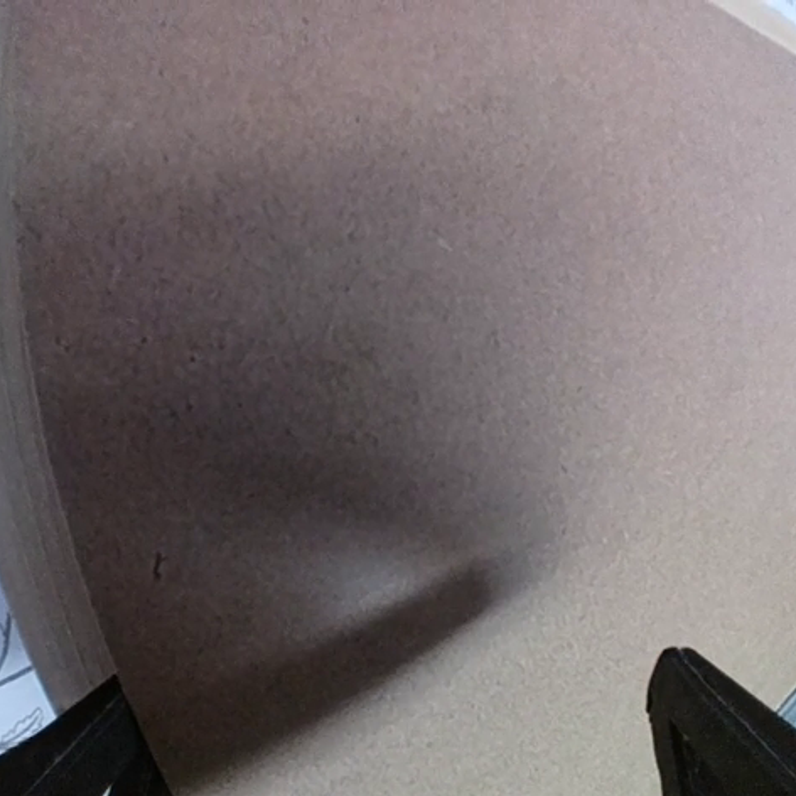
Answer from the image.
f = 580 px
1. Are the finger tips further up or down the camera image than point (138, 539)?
down
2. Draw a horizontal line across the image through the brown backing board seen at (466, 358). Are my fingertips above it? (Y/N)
N
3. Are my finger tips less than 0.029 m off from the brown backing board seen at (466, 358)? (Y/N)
N
